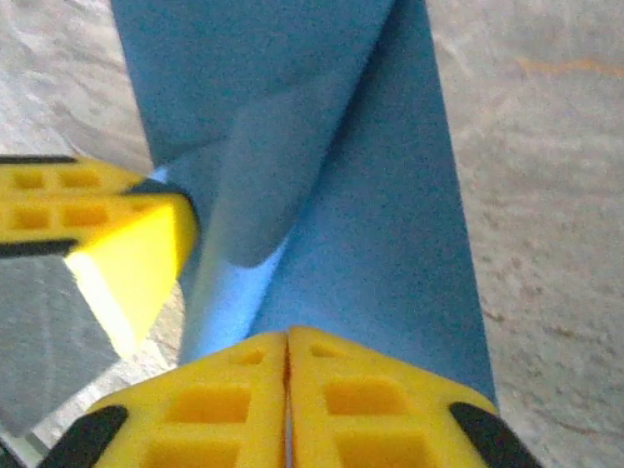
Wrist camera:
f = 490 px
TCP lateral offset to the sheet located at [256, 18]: 7 mm left.
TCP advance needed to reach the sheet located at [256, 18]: 45 mm.
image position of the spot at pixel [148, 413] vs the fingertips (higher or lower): Lower.
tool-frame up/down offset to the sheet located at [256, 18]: 55 mm up.
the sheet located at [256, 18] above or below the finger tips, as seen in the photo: Above.
